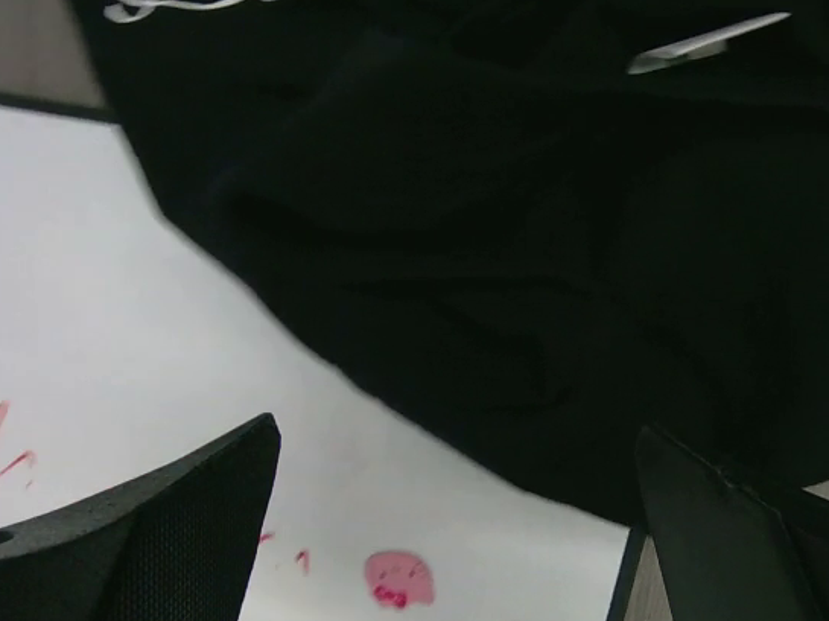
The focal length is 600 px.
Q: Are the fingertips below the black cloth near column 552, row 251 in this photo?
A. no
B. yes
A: B
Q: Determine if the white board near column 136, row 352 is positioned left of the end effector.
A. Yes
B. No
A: A
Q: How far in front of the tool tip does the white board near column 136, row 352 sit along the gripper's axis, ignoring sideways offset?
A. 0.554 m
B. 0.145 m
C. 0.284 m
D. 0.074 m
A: D
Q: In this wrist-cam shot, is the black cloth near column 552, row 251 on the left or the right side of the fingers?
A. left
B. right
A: B
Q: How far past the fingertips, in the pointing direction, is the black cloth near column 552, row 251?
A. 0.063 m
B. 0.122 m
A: A
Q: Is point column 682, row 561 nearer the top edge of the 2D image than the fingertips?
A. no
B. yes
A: A
